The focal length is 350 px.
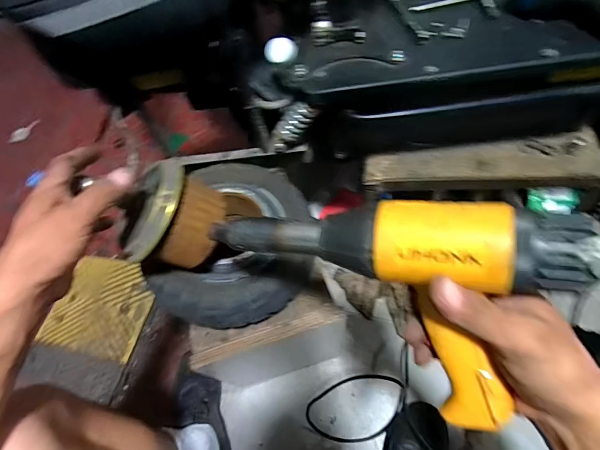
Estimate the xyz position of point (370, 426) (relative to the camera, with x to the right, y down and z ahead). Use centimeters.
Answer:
(14.1, 40.5, 70.2)

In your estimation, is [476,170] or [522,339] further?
[476,170]

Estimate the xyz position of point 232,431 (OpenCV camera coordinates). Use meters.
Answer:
(-0.141, 0.430, 0.719)

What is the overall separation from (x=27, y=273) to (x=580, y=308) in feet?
3.186

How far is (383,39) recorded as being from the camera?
1.549 feet

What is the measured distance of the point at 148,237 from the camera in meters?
0.350

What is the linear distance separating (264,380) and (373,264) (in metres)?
0.619

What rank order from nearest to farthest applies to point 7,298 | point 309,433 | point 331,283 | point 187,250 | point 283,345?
point 7,298
point 187,250
point 309,433
point 283,345
point 331,283

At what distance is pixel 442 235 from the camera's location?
0.748ft

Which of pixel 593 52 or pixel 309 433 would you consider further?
pixel 309 433

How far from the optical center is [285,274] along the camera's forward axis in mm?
465

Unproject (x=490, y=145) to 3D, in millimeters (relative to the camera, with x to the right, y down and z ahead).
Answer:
(304, -127, 566)

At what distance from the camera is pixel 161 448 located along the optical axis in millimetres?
460

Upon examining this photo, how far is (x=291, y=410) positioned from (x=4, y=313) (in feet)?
2.003

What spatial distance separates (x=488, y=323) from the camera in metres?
0.217

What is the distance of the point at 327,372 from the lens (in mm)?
753

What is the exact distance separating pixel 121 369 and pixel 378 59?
0.859 meters

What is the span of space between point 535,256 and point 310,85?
13.47 inches

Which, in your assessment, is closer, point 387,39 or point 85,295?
point 387,39

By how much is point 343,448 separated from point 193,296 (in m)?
0.496

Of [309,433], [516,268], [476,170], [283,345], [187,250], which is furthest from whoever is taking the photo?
[283,345]

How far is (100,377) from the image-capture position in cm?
80.9

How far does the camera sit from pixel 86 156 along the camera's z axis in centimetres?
36.5
